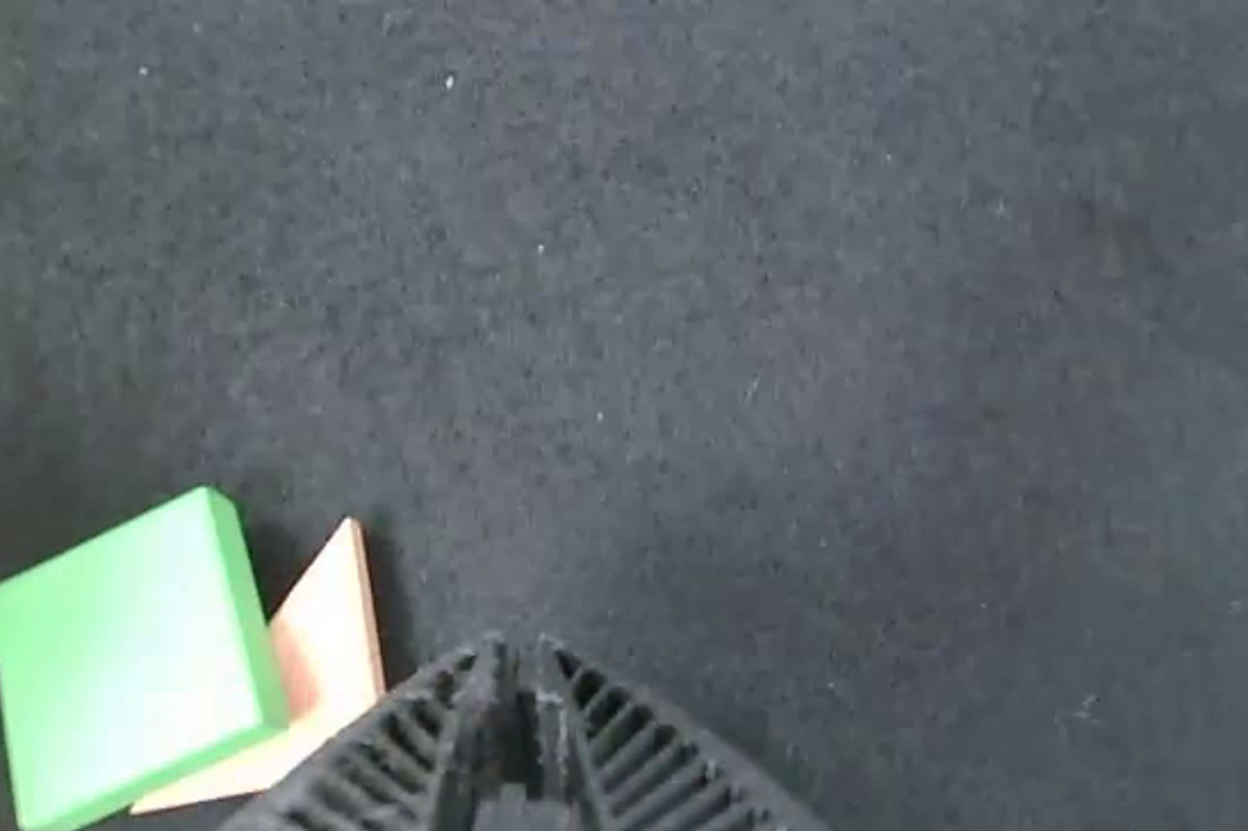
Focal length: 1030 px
Left or right: which way does the tan triangle travel to reach the green square in this shot? left
Check this for me: is the green square narrower than 6.2 cm? Write 1 for yes and 0 for no. 1
